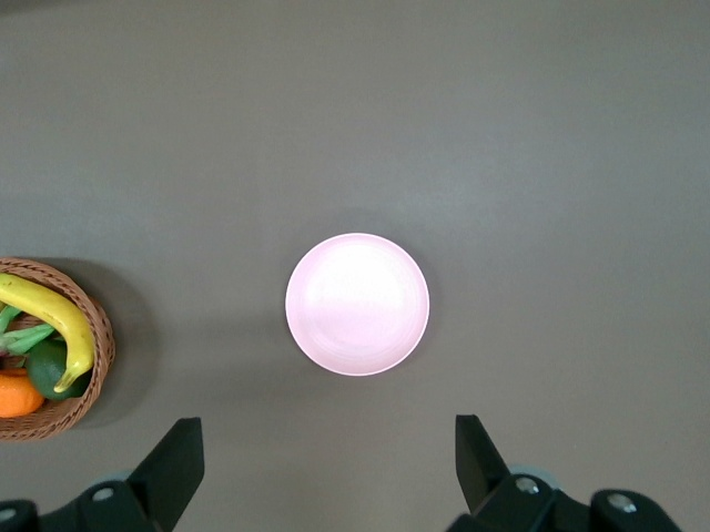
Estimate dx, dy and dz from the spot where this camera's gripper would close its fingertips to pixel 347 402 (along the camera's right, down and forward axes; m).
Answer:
(-0.004, 0.136, 0.457)

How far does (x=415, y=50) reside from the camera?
0.59 m

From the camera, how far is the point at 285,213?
24.02 inches

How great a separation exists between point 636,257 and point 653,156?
141mm

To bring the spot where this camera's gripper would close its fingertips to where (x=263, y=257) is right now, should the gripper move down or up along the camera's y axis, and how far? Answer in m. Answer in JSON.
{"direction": "up", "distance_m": 0.074}

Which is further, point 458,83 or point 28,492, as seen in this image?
point 28,492

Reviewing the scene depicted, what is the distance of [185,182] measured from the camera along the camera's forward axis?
613 millimetres

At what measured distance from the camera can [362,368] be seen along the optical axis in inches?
23.52

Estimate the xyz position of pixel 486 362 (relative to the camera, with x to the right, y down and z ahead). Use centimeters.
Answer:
(18.4, 13.6, 61.2)

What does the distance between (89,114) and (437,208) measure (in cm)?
51.7

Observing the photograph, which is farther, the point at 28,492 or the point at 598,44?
the point at 28,492

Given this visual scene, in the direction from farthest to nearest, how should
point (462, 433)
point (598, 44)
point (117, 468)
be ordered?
point (117, 468) → point (598, 44) → point (462, 433)

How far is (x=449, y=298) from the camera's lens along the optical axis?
60.9 centimetres

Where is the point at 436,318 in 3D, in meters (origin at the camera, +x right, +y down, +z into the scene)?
(0.112, 0.072, 0.611)

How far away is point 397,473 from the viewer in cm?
62.4

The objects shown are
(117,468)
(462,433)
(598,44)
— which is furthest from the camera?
(117,468)

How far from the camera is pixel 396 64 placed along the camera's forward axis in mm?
595

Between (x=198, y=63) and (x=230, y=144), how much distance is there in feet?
0.40

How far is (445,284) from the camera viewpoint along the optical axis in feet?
2.00

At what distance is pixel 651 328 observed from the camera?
602 millimetres

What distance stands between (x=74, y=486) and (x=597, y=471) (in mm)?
775

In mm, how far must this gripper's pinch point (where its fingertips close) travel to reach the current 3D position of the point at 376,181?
477

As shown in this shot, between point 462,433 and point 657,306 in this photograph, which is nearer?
point 462,433

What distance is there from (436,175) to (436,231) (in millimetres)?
77

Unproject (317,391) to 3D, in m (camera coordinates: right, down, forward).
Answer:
(-0.058, 0.180, 0.622)

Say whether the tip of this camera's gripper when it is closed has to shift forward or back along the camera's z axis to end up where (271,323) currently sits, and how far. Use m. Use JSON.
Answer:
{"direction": "forward", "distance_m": 0.455}

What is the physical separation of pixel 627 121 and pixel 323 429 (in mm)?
611
